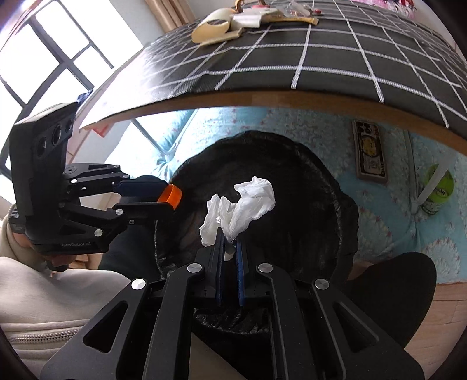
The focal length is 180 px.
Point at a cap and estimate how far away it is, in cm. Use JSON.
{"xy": [172, 195], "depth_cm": 16.1}
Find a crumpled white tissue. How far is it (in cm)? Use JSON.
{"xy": [242, 205], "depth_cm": 12.3}
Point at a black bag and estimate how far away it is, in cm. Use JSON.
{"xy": [336, 216], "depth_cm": 14.2}
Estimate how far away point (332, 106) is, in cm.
7.8
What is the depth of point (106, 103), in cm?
24.1
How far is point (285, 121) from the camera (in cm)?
39.3
